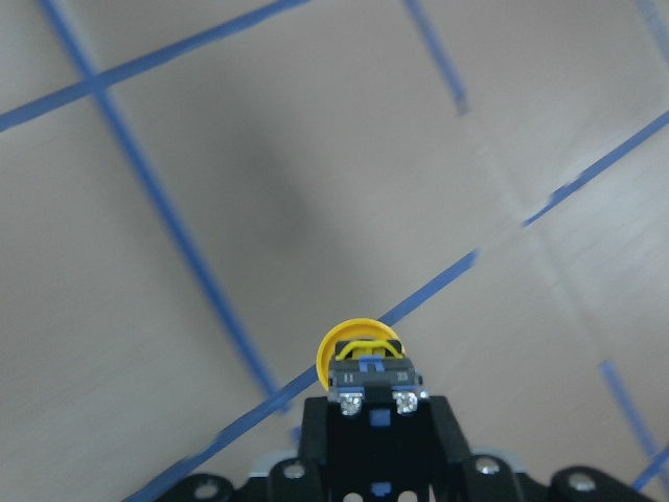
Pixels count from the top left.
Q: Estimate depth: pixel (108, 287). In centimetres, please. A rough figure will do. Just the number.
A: 30
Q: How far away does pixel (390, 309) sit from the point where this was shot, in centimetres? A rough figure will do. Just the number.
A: 36
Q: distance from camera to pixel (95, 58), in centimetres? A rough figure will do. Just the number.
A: 31
